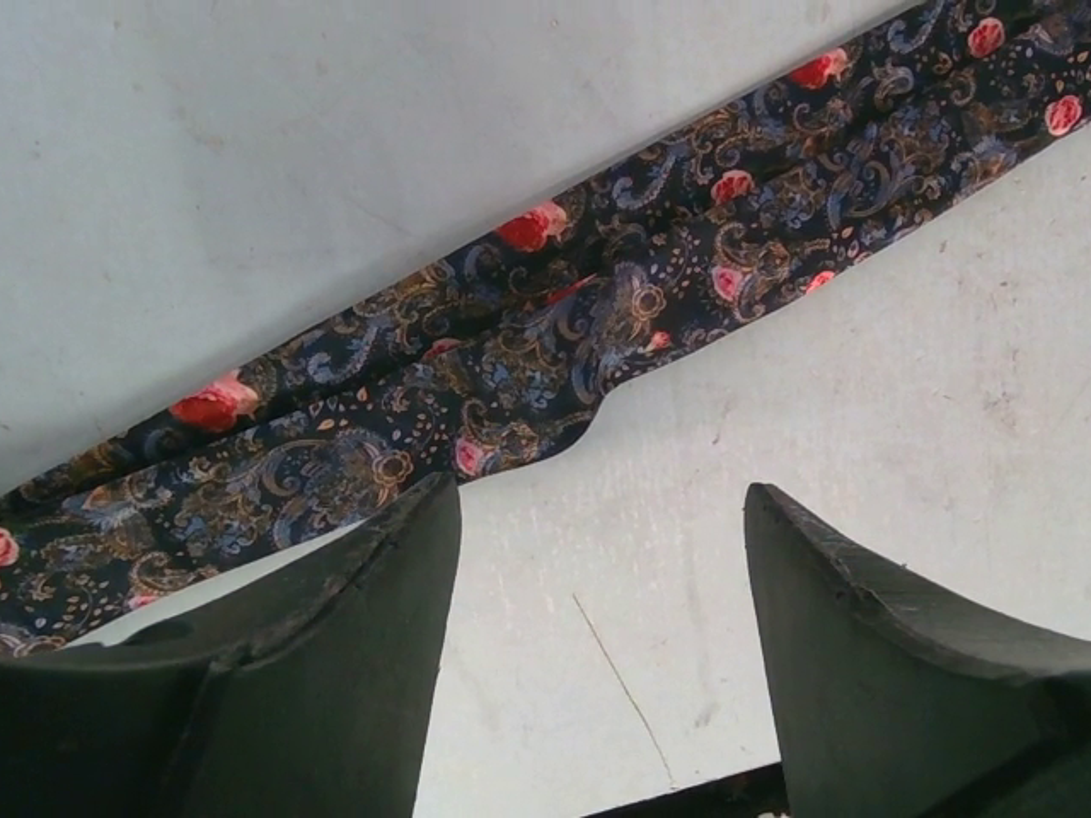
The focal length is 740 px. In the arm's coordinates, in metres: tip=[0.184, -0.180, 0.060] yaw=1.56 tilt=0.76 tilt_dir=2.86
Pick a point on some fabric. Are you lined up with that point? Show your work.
Fabric: pixel (454, 379)
Where the gripper would land, going straight down: (554, 452)
Gap right in the image: about -0.025 m
Gap up in the image: about 0.020 m
Image right, in the arm's axes = (cos(yaw), sin(yaw)) = (cos(1.56), sin(1.56)) = (0.011, 1.000)
Image up, in the arm's axes = (-sin(yaw), cos(yaw)) = (-1.000, 0.011)
Move = gap right * image right + gap up * image up = -0.025 * (0.011, 1.000) + 0.020 * (-1.000, 0.011) = (-0.020, -0.025) m
Target = tip + move = (0.184, -0.180) + (-0.020, -0.025) = (0.164, -0.205) m
Length of the move = sqrt((-0.020)^2 + (-0.025)^2) = 0.032 m
Lined up (within 0.02 m)? 0.032 >= 0.02, so no
